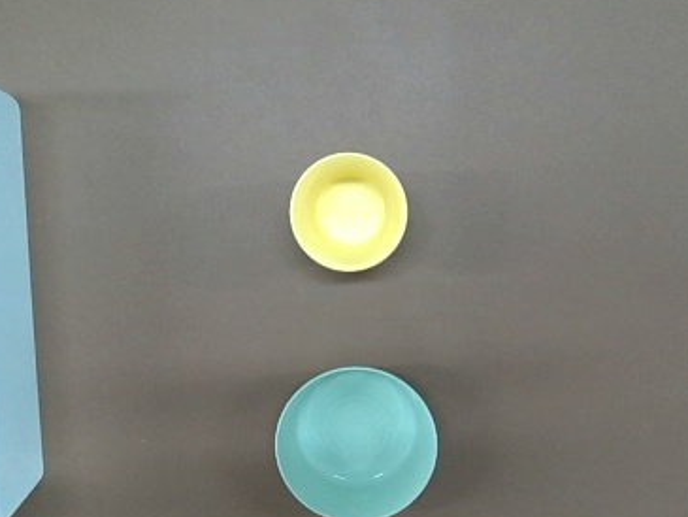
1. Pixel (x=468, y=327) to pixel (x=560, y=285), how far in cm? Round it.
My estimate is 8 centimetres.
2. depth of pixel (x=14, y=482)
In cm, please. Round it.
Estimated at 52 centimetres.
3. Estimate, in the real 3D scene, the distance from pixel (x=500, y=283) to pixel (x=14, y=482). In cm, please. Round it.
Estimated: 39 centimetres.
